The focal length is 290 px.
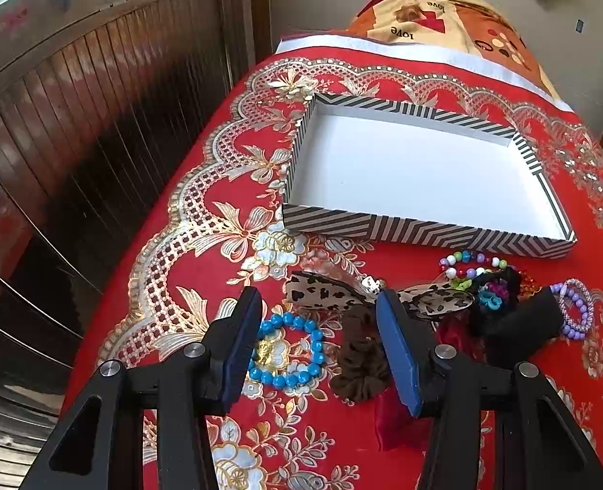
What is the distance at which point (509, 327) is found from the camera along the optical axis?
17.8 cm

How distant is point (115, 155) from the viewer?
0.360m

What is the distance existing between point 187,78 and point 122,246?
35.5 centimetres

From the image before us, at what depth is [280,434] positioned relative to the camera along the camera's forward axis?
0.180 metres

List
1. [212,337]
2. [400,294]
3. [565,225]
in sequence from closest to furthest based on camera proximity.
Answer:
[212,337], [400,294], [565,225]

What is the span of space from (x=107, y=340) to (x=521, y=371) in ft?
0.955

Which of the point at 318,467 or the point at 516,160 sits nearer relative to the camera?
the point at 318,467

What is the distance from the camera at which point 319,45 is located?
1.569 ft

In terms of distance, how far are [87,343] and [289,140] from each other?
0.336 m

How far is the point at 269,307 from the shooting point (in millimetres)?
239

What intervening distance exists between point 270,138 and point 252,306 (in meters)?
0.312

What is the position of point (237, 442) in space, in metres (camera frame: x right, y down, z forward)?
(-0.048, 0.144, 0.176)

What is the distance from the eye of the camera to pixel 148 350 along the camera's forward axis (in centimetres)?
21.5

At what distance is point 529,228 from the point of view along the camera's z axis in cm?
27.7

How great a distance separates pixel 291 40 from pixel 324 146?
1.108ft

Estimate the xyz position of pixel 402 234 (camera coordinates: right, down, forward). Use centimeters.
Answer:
(9.1, -0.9, 25.5)

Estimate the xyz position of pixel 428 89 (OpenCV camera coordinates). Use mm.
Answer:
(223, -273, 433)

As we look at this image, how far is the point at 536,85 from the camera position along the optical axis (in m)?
0.435

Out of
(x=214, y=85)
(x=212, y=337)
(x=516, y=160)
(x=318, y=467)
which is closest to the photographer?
(x=212, y=337)

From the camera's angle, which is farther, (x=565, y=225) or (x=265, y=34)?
(x=265, y=34)

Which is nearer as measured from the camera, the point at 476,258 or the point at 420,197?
the point at 476,258

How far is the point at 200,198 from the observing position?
1.025ft

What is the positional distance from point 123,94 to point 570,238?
0.626 m
